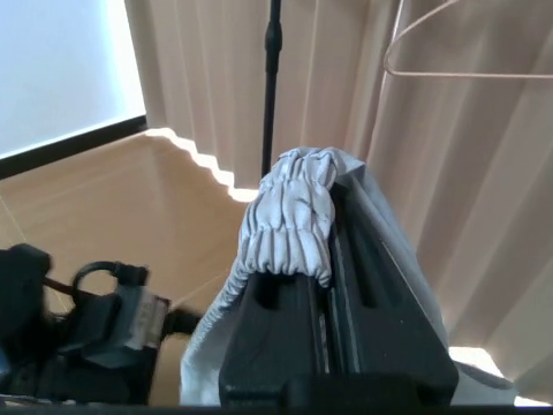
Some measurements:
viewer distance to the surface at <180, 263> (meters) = 1.35
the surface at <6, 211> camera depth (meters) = 1.56
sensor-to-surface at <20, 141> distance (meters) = 1.83
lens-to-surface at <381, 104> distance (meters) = 0.91
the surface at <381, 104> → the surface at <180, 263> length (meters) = 0.87
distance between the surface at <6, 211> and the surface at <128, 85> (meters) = 0.84
